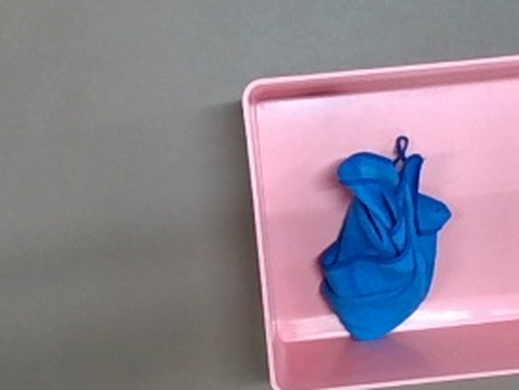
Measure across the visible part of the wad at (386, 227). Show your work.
Real span ≈ 18.0 cm
Edge pixels: (364, 339), (405, 137)
Span in pixels = √((405 − 364)² + (339 − 137)²) = 206 px
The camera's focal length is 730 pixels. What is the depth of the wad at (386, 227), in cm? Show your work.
Depth = focal length × real span ÷ span in pixels = 730 × 18.0 ÷ 206 = 63.8 cm
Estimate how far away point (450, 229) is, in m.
0.639
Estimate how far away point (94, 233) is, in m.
0.639
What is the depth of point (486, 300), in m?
0.649
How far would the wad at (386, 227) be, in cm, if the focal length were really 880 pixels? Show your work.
Depth = focal length × real span ÷ span in pixels = 880 × 18.0 ÷ 206 = 76.9 cm
